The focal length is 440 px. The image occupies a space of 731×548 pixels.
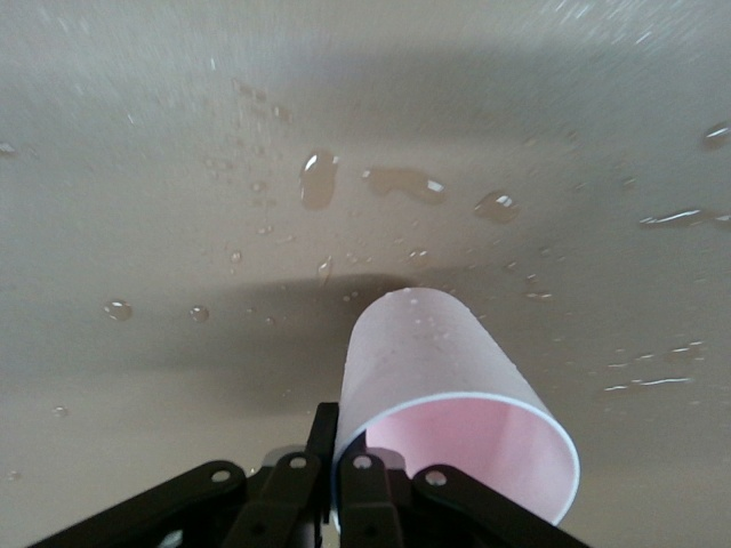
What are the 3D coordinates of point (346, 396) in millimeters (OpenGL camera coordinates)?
(-7, -38, -144)

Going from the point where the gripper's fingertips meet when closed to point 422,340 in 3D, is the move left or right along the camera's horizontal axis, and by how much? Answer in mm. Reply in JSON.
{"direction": "right", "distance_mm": 27}

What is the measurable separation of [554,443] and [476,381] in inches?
1.54

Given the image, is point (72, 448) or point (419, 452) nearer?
point (419, 452)

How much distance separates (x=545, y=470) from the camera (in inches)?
5.53

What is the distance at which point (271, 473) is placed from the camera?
0.12m

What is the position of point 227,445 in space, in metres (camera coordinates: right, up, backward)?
(-0.080, -0.095, -0.251)

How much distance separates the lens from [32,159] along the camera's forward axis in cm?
17.8

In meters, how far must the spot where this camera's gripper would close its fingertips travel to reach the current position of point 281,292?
0.08

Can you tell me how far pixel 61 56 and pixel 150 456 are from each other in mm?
203

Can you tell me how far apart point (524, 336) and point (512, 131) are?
10.6 cm

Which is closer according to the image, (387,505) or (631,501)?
(387,505)

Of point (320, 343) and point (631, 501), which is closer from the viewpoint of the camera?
point (320, 343)

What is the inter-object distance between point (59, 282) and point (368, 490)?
17.8cm

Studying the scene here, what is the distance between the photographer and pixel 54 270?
0.651 feet

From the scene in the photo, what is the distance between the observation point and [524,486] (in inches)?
5.75

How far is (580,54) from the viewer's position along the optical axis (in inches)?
6.91

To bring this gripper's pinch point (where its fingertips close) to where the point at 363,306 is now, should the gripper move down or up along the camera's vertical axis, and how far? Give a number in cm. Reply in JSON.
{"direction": "up", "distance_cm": 4.9}

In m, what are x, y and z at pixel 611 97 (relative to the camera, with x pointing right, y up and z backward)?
(0.102, 0.076, -0.184)

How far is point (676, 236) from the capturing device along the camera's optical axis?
21.4 centimetres

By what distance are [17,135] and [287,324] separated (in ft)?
0.44

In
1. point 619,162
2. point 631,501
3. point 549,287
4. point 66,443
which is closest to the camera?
point 619,162

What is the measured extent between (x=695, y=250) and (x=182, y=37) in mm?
250

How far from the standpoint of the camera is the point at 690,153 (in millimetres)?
196

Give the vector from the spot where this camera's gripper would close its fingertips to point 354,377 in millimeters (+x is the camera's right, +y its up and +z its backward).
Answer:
(6, 30, 17)

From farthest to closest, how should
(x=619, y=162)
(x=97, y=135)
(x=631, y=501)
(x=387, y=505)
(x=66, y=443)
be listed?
(x=631, y=501), (x=66, y=443), (x=619, y=162), (x=97, y=135), (x=387, y=505)

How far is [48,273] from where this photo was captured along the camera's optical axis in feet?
0.65
